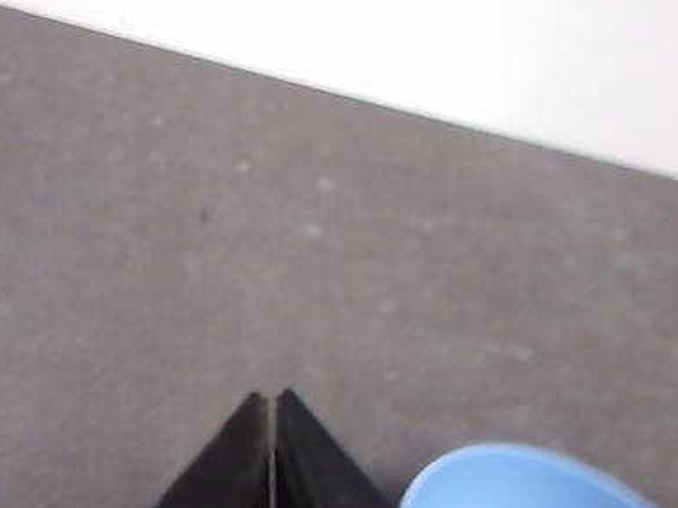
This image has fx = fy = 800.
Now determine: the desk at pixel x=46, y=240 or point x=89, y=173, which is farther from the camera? point x=89, y=173
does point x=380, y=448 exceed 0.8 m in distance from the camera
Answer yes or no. no
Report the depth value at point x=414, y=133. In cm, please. ~74.2 cm
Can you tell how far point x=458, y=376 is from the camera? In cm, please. ~45.9 cm
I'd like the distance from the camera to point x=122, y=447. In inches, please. ~13.2 in
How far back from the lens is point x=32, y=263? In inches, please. ~16.2 in
